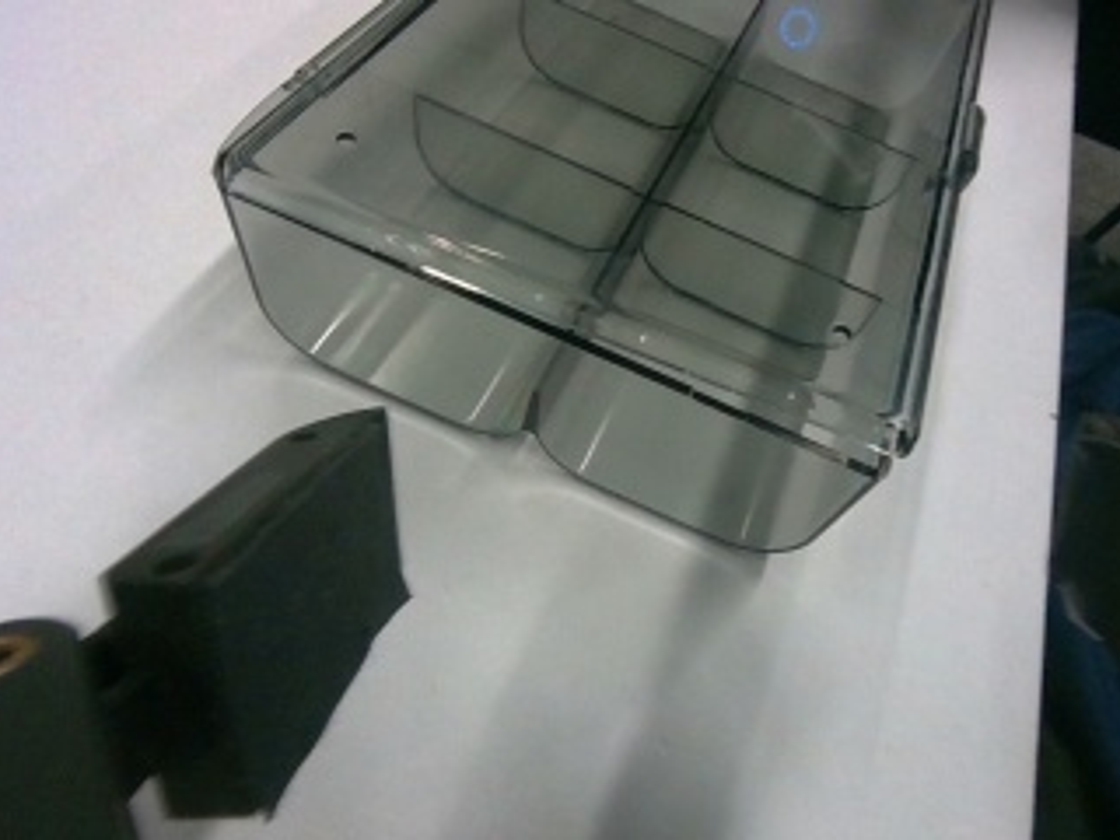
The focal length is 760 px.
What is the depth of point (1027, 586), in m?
0.175
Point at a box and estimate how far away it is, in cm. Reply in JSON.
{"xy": [631, 229], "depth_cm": 17.5}
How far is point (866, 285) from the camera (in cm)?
21.5
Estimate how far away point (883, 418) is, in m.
0.127
